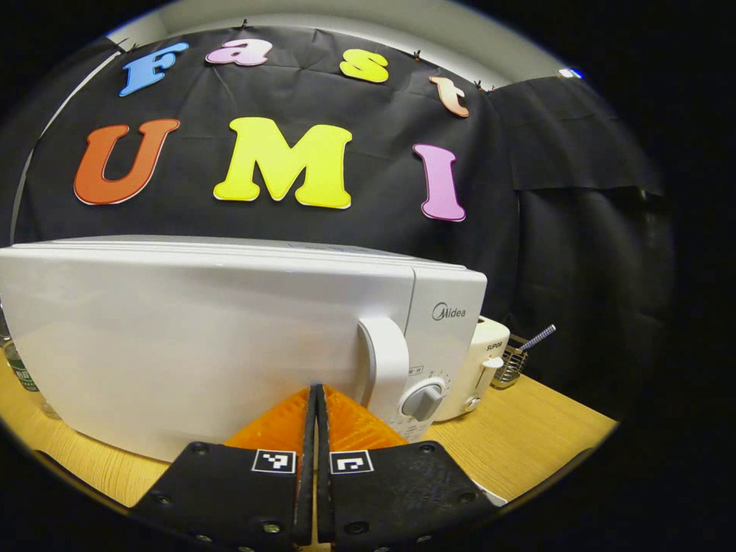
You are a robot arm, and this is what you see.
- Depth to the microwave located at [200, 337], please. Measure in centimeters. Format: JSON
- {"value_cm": 9}
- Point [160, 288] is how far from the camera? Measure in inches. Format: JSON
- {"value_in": 3}
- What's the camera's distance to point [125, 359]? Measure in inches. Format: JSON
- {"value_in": 3}
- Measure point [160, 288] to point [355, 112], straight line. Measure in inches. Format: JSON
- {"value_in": 30}
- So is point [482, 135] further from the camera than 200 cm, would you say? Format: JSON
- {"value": false}
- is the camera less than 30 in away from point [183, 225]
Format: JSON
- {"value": true}
